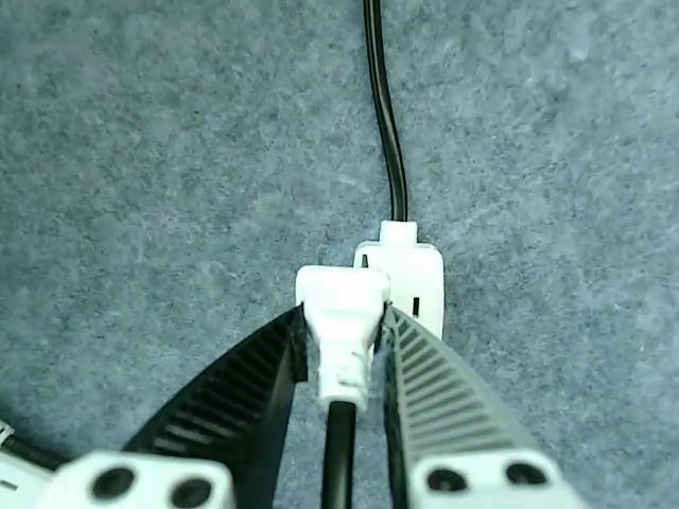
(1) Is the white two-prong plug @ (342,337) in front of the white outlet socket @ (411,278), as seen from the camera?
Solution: yes
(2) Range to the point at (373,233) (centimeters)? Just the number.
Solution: 16.6
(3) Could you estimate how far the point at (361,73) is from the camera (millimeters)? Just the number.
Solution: 153
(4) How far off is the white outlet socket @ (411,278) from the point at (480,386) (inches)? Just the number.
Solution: 2.2
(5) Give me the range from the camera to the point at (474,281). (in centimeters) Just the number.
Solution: 16.8
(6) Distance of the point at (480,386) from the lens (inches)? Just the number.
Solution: 3.8
